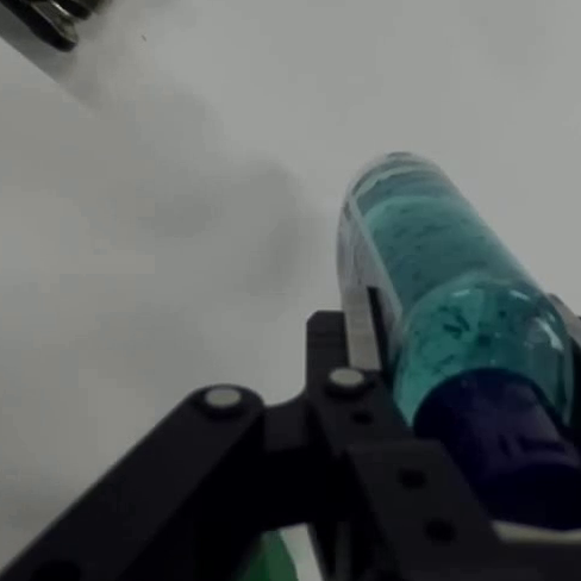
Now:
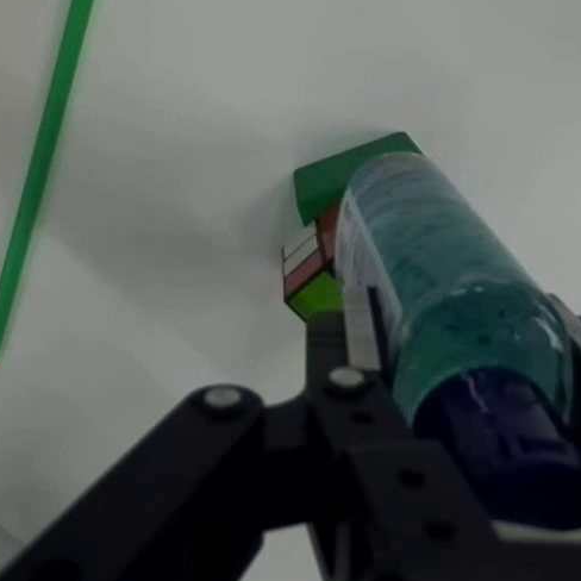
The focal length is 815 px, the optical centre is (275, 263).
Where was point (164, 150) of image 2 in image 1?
[1, 516]
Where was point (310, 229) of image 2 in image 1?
out of view
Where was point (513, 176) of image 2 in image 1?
hidden
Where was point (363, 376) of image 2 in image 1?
on the gripper
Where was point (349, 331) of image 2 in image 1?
on the gripper
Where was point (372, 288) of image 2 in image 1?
on the gripper
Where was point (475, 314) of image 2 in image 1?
moved
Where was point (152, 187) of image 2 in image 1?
out of view
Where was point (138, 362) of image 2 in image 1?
out of view
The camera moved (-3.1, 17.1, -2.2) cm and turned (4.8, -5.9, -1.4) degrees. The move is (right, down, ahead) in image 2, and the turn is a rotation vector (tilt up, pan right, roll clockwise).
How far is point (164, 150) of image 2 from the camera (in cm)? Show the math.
Match in image 1: (1, 516)
Lens distortion: small
With the camera's turn undone = (1, 516) rotated by (-4.8, 5.9, 1.4) degrees = (78, 578)
Parallax in y = 578 − 150 = 428 px
Pixels from centre = 578 − 263 = 315 px
Depth = (focal length × move down − pixels from centre × move ahead) ÷ parallax = (815 × 17.1 − 315 × (-2.2)) ÷ 428 = (13936.5 − (-693)) ÷ 428 = 14629.5 ÷ 428 = 34.2 cm
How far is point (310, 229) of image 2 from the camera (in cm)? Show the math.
Match in image 1: out of view, so can't triangulate
Estimated depth ≈ 29.6 cm
